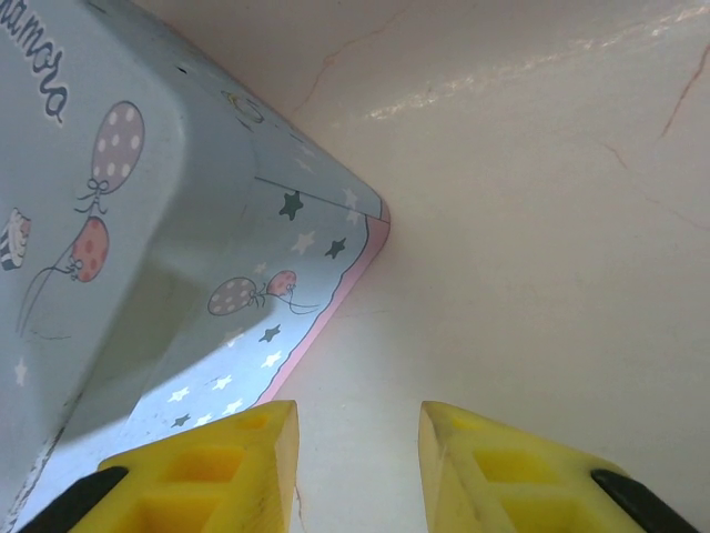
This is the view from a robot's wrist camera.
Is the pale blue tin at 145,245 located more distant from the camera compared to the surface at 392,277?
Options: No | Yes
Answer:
No
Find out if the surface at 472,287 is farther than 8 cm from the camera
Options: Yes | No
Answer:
Yes
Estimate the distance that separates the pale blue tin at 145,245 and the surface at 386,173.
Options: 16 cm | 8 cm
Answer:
8 cm
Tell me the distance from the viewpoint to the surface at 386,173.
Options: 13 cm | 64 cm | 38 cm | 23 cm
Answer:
13 cm
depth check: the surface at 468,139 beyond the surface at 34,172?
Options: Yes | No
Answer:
Yes
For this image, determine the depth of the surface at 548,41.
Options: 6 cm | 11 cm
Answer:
11 cm
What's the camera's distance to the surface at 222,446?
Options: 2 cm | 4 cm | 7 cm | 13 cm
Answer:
7 cm
